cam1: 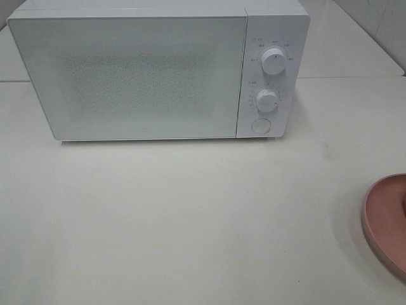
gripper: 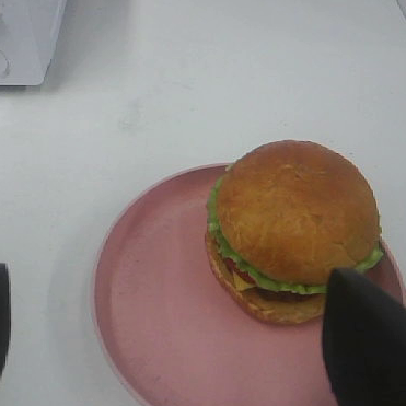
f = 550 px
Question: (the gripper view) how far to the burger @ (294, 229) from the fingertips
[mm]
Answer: About 215 millimetres.

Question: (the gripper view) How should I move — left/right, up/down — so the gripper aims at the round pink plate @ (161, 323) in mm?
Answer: 3 millimetres left and 166 millimetres down should do it.

